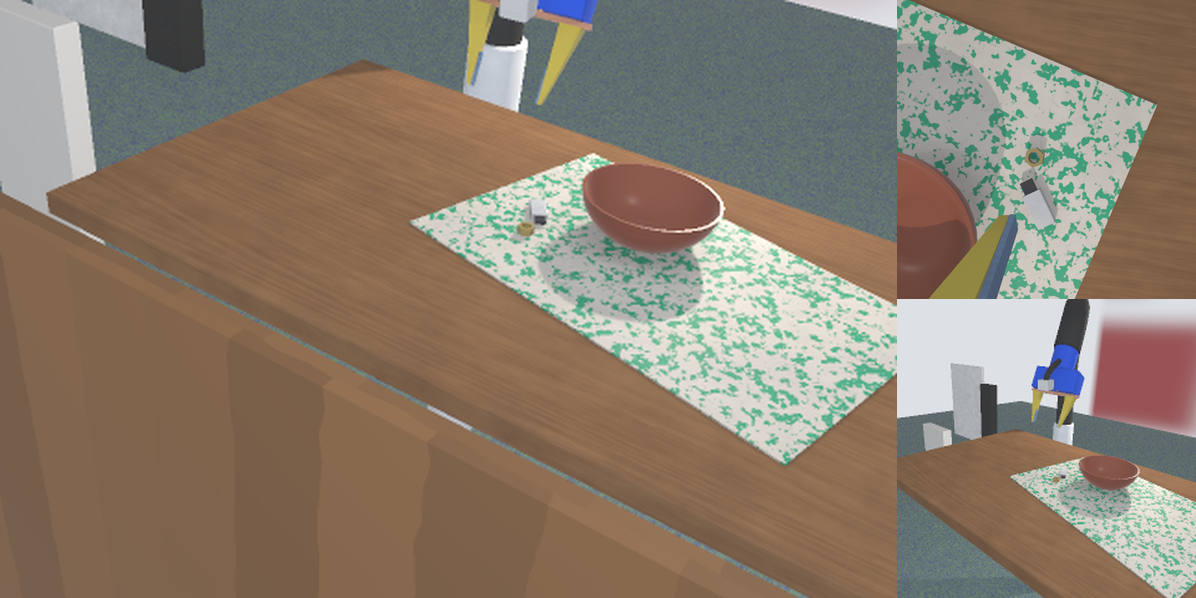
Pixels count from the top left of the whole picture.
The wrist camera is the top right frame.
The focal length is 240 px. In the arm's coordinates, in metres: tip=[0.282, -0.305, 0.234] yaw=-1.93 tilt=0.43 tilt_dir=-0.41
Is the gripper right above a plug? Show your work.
Plug: at (1037, 204)
Going straight down, the gripper lands at: (1088, 172)
Gap right in the image ≈ -0.048 m
Gap up in the image ≈ -0.028 m
Image right, in the arm's axes = (cos(yaw), sin(yaw)) = (cos(-1.93), sin(-1.93)) = (-0.352, -0.936)
Image up, in the arm's axes = (-sin(yaw), cos(yaw)) = (0.936, -0.352)
Move = gap right × image right + gap up × image up = -0.048 × (-0.352, -0.936) + (-0.028) × (0.936, -0.352) = (-0.009, 0.055) m
Goal = tip + move = (0.282, -0.305) + (-0.009, 0.055) = (0.273, -0.250) m
Length of the move = √((-0.009)² + 0.055²) = 0.056 m
Lined up (within 0.02 m)? 0.056 ≥ 0.02, so no
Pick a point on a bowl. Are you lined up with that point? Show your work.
Bowl: at (901, 234)
Going straight down, the gripper lands at: (1088, 172)
Gap right in the image ≈ -0.178 m
Gap up in the image ≈ -0.056 m
Image right, in the arm's axes = (cos(yaw), sin(yaw)) = (cos(-1.93), sin(-1.93)) = (-0.352, -0.936)
Image up, in the arm's axes = (-sin(yaw), cos(yaw)) = (0.936, -0.352)
Move = gap right × image right + gap up × image up = -0.178 × (-0.352, -0.936) + (-0.056) × (0.936, -0.352) = (0.010, 0.186) m
Goal = tip + move = (0.282, -0.305) + (0.010, 0.186) = (0.292, -0.119) m
Length of the move = √(0.010² + 0.186²) = 0.186 m
Lined up (within 0.02 m)? 0.186 ≥ 0.02, so no
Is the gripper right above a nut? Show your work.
Nut: at (1028, 160)
Going straight down, the gripper lands at: (1088, 172)
Gap right in the image ≈ -0.055 m
Gap up in the image ≈ 0.013 m
Image right, in the arm's axes = (cos(yaw), sin(yaw)) = (cos(-1.93), sin(-1.93)) = (-0.352, -0.936)
Image up, in the arm's axes = (-sin(yaw), cos(yaw)) = (0.936, -0.352)
Move = gap right × image right + gap up × image up = -0.055 × (-0.352, -0.936) + 0.013 × (0.936, -0.352) = (0.032, 0.047) m
Goal = tip + move = (0.282, -0.305) + (0.032, 0.047) = (0.314, -0.258) m
Length of the move = √(0.032² + 0.047²) = 0.057 m
Lined up (within 0.02 m)? 0.057 ≥ 0.02, so no
